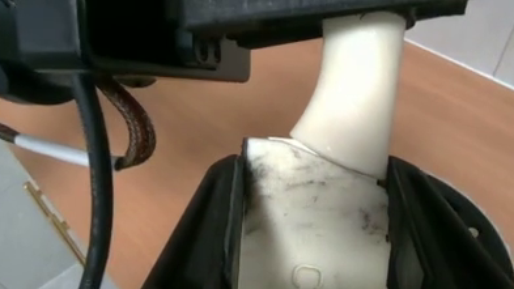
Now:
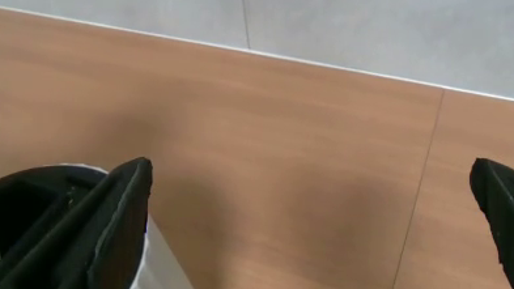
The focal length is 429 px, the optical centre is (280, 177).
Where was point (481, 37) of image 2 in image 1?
out of view
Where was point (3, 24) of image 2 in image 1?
out of view
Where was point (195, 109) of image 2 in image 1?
[428, 123]
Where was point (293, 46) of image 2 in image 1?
out of view
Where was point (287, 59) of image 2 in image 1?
out of view
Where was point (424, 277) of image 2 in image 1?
out of view
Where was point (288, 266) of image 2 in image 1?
out of view
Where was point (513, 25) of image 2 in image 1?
out of view
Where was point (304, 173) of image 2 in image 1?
out of view
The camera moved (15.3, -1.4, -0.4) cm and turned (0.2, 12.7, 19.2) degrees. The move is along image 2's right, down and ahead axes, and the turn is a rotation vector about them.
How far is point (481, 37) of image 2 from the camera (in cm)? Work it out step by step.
Same point in image 1: out of view, so can't triangulate
Depth by eye ≈ 52.3 cm
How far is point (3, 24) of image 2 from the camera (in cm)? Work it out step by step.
Same point in image 1: out of view, so can't triangulate
Depth by eye ≈ 78.6 cm
